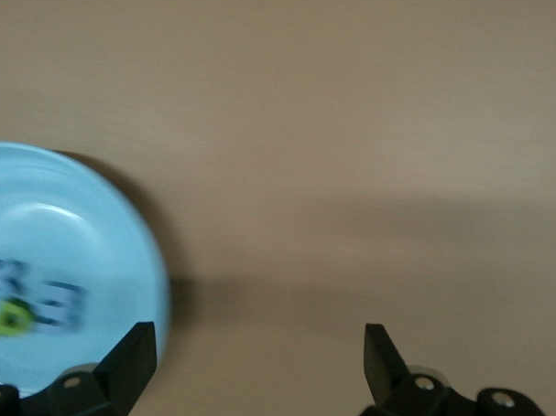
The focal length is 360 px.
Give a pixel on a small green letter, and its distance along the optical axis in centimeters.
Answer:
[10, 317], 24.7 centimeters

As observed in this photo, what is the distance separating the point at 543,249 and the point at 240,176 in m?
0.23

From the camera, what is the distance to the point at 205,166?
246 millimetres

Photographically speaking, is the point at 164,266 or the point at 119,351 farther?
the point at 164,266

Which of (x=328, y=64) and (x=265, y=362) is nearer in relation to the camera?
(x=328, y=64)

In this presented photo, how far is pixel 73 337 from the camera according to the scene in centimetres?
25.3

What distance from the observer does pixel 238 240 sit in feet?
0.82

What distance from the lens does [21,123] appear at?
243 mm

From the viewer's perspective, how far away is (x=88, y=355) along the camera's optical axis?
25.4 centimetres

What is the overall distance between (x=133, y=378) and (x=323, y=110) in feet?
0.63

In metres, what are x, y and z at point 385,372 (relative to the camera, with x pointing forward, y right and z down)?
(0.117, 0.036, 0.055)

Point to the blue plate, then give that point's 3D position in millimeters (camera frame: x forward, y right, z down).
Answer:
[95,223], at (246, -126, 11)

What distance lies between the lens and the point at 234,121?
243 millimetres

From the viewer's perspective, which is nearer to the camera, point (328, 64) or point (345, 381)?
point (328, 64)

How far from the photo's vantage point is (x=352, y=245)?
0.25m

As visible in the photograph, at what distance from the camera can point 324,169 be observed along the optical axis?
9.73 inches

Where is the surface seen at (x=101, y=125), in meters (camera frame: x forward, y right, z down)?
(0.243, -0.121, -0.056)

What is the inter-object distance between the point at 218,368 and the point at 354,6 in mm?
271

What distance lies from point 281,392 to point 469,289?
15.9 cm
